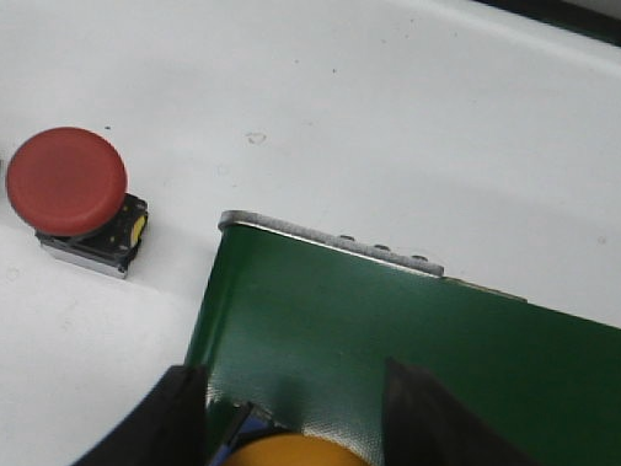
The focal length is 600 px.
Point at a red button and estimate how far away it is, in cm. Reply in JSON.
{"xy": [65, 175], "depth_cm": 20.1}
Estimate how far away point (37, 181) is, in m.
0.200
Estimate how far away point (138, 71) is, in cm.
29.7
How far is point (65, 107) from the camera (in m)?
0.287
